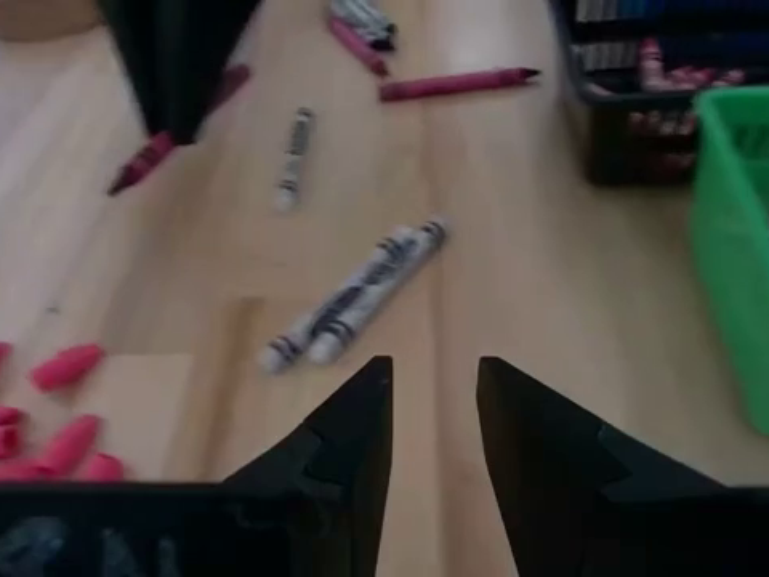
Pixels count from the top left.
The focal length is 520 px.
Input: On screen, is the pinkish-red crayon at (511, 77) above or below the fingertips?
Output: Above.
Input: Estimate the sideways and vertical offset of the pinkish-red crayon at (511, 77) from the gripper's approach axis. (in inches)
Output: Right: 2.2 in, then up: 2.7 in.
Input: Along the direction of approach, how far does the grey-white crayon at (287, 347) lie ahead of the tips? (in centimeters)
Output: 7.7 cm.
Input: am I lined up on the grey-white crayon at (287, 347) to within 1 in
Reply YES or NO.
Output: NO.
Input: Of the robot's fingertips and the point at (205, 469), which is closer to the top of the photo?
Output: The robot's fingertips.
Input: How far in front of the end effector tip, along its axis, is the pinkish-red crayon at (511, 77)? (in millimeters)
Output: 214 mm.
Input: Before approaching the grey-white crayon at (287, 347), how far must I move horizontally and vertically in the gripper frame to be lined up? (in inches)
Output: Left: 1.9 in, then down: 1.1 in.
